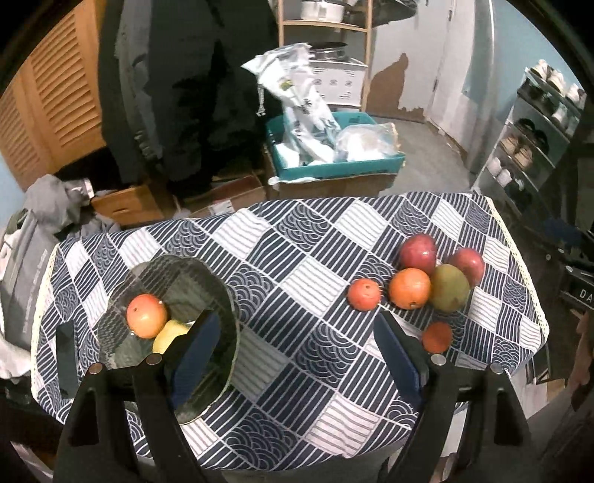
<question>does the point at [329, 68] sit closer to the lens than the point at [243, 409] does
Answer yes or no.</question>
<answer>no</answer>
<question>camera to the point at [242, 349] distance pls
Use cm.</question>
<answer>about 26.8 centimeters</answer>
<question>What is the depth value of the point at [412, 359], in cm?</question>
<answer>about 7.0 centimeters</answer>
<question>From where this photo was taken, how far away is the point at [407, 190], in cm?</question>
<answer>about 101.6 centimeters</answer>
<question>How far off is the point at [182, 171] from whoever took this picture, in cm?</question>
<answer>about 52.2 centimeters</answer>
